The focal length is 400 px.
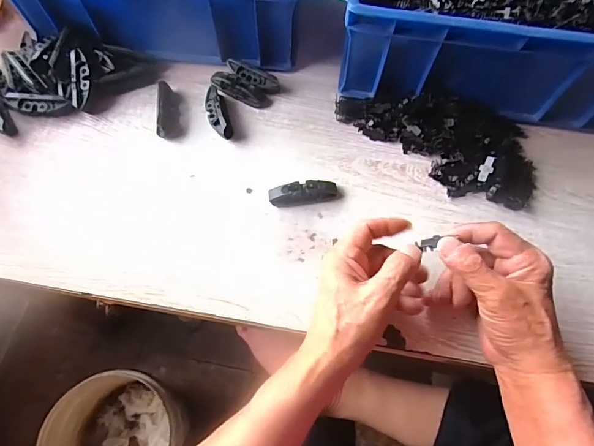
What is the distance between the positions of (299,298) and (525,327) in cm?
19.3

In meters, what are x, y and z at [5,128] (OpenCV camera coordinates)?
(-0.325, -0.106, 0.442)

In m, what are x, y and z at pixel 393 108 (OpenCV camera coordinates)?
(0.112, -0.133, 0.461)

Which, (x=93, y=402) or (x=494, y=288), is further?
(x=93, y=402)

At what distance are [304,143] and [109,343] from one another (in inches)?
38.61

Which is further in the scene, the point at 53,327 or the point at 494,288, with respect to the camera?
the point at 53,327

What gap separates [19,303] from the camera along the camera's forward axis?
1022mm

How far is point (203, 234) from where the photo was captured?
0.421 m

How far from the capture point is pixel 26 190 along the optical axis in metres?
0.415

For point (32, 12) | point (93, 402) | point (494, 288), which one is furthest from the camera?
point (93, 402)

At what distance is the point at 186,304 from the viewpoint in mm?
386

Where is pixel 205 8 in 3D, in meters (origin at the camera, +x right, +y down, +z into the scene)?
(-0.098, -0.229, 0.422)

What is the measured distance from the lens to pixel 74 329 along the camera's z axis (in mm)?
1116

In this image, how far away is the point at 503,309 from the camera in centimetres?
30.2

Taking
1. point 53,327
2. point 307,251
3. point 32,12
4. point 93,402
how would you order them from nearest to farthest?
point 307,251 → point 32,12 → point 93,402 → point 53,327

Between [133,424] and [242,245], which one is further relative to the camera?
[133,424]

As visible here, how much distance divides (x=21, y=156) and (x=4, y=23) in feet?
0.742

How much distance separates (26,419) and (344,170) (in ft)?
3.701

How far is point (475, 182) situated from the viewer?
1.398ft

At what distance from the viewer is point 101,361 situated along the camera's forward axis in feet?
3.786

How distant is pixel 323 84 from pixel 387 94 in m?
0.084

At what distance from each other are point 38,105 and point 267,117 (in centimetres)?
26.1

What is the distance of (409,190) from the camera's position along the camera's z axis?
43.7 centimetres
